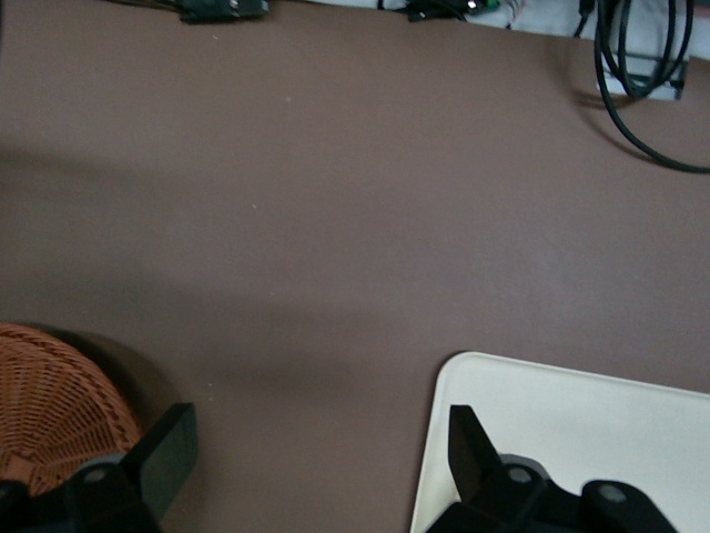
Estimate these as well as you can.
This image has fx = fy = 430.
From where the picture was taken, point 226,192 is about 434 mm away.
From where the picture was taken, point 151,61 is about 445 mm away.
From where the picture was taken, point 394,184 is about 426 mm away.
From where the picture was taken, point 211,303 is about 430 mm away.
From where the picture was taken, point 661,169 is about 413 mm away.
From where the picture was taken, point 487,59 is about 427 mm away.
